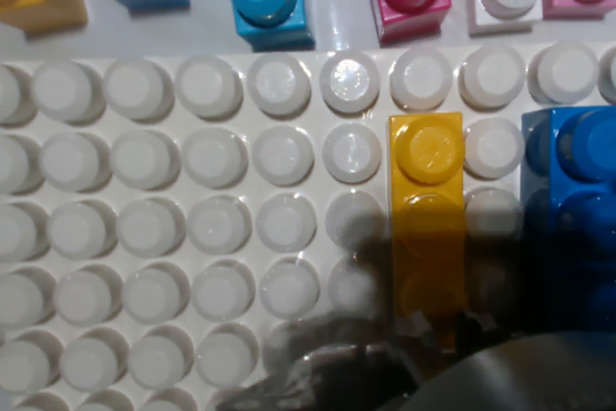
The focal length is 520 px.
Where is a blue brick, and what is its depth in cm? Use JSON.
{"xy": [271, 24], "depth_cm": 22.2}
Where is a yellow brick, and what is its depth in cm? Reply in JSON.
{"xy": [426, 135], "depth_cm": 21.6}
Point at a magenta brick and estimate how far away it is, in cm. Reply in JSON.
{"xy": [408, 26], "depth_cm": 24.1}
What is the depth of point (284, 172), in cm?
23.0
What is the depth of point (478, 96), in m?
0.227
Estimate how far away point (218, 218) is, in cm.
23.6
